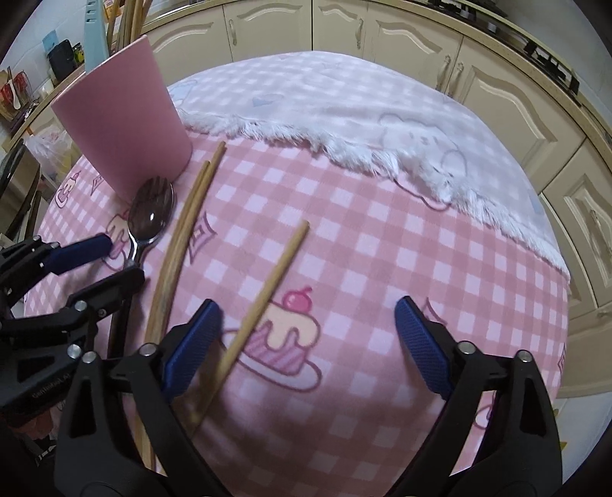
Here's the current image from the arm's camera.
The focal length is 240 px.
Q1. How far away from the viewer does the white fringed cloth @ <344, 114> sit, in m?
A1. 0.182 metres

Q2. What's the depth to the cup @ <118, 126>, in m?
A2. 0.095 metres

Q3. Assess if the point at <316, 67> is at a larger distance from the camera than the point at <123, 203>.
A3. Yep

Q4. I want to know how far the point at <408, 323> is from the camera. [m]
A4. 0.096 metres

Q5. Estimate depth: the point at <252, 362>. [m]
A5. 0.103 metres

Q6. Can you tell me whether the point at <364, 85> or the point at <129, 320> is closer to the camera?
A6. The point at <129, 320>

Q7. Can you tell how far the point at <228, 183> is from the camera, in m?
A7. 0.153 metres

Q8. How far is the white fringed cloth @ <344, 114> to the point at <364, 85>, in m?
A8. 0.070 metres

